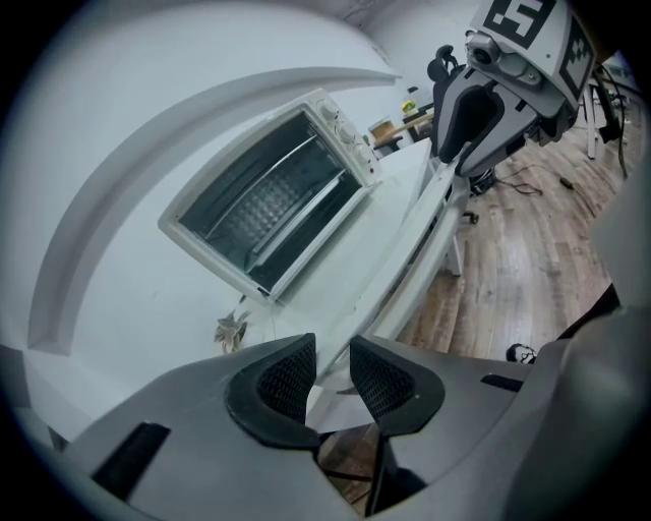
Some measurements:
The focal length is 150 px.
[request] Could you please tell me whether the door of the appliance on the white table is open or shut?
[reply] The appliance's door is shut.
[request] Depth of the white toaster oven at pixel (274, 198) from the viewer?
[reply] 47 cm
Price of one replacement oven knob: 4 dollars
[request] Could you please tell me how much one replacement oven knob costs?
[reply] One replacement oven knob costs 4 dollars.
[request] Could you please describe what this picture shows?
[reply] A gripper's two dark-padded jaws are in the foreground, facing a white toaster oven on a white table, with another robotic gripper at the upper right and a wood-look floor beyond.
